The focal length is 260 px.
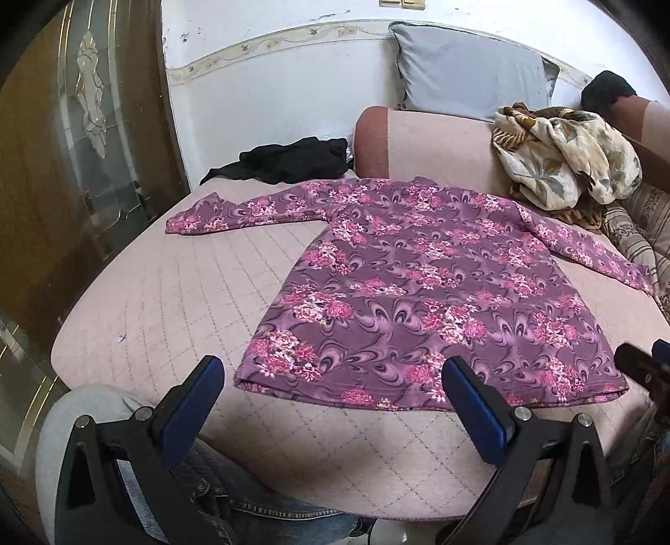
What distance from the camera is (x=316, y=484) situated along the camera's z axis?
0.510 ft

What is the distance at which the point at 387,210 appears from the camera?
19.63 inches

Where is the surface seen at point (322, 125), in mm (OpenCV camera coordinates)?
(-38, -604, 859)

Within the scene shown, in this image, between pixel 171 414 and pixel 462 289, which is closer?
pixel 171 414

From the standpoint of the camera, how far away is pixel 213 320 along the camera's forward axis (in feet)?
0.928

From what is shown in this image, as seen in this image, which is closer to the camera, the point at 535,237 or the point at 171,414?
the point at 171,414

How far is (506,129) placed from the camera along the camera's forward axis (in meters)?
0.513

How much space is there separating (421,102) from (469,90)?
17.6 centimetres

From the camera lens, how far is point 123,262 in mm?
421

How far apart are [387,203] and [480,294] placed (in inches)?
11.50

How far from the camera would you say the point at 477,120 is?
0.618 meters

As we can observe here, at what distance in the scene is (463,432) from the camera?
0.558ft

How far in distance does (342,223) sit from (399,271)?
0.120m

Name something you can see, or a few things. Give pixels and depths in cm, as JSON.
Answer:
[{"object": "grey pillow", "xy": [465, 80], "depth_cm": 55.3}, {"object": "black crumpled garment", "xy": [289, 166], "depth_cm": 61.7}, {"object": "quilted pink mattress", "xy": [168, 302], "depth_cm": 31.1}]

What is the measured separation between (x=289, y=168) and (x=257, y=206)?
188 mm

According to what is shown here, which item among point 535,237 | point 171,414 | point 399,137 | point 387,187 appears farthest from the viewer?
point 399,137

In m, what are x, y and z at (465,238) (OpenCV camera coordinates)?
(0.233, -0.078, 0.407)

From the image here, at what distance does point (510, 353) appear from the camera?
22.3 cm
